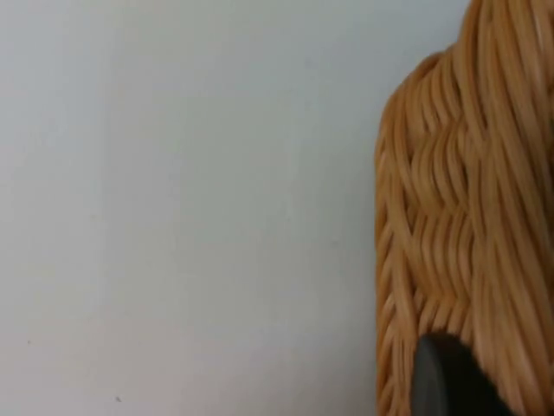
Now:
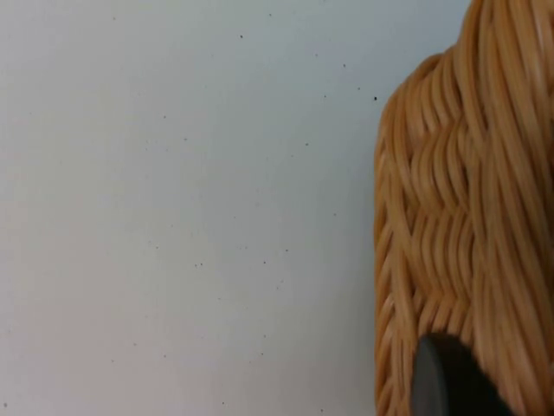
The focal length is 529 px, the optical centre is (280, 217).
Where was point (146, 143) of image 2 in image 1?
[282, 92]
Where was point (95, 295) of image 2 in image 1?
[223, 273]
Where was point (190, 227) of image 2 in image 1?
[326, 196]
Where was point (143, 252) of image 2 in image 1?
[275, 224]
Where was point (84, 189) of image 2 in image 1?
[213, 144]
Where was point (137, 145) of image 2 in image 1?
[271, 94]
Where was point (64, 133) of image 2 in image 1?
[192, 75]
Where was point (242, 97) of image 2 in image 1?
[389, 41]
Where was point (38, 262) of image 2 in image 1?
[162, 229]
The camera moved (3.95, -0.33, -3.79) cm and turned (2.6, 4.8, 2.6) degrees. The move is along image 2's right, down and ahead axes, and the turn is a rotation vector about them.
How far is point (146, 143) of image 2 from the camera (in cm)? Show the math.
Match in image 1: (282, 92)
Lens distortion: small
Without the rotation = (282, 92) rotated by (-2.6, -4.8, -2.6) degrees = (233, 118)
Disparity in x = 233 - 146 = 87 px
Pixels from centre = 233 - 280 = -47 px
Depth = (focal length * move right - pixels from centre * move ahead) / disparity = (529 * 3.95 - (-47) * (-3.79)) / 87 = (2089.55 - 178.13) / 87 = 1911.42 / 87 = 22.0 cm
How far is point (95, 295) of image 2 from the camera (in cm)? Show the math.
Match in image 1: (223, 273)
Lens distortion: small
Without the rotation = (223, 273) rotated by (-2.6, -4.8, -2.6) degrees = (180, 302)
Disparity in x = 180 - 95 = 85 px
Pixels from centre = 180 - 280 = -100 px
Depth = (focal length * move right - pixels from centre * move ahead) / disparity = (529 * 3.95 - (-100) * (-3.79)) / 85 = (2089.55 - 379) / 85 = 1710.55 / 85 = 20.1 cm
